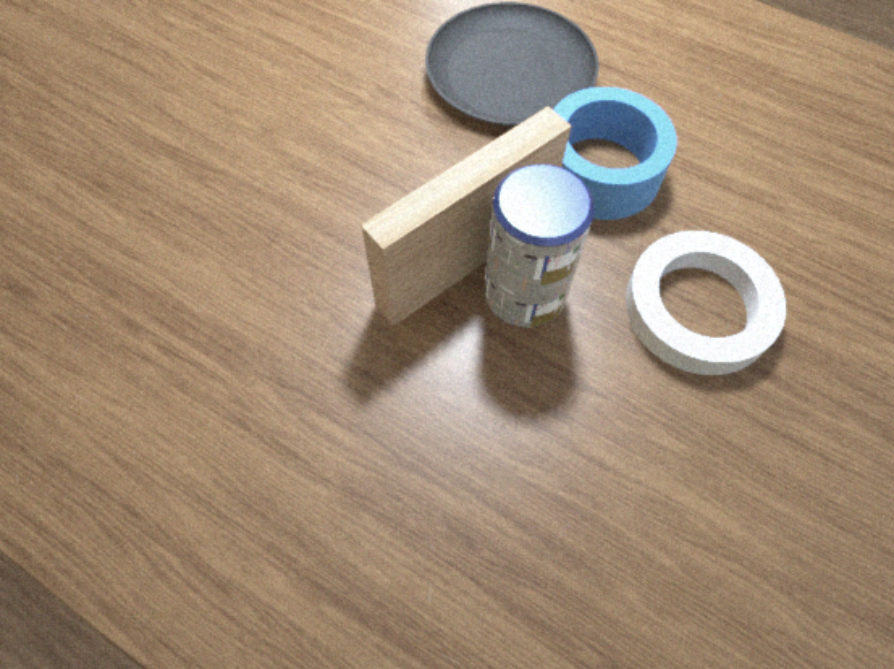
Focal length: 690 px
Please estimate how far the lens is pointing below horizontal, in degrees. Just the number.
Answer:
64
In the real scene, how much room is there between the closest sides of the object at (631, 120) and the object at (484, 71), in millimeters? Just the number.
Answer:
7
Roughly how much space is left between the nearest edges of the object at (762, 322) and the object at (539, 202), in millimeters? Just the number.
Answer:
47
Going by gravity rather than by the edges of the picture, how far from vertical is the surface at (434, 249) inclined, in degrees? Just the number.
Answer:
0
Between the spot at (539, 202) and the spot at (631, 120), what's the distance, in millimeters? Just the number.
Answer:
208
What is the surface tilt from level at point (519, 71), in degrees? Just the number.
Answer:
0
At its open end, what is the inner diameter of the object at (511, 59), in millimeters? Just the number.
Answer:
159
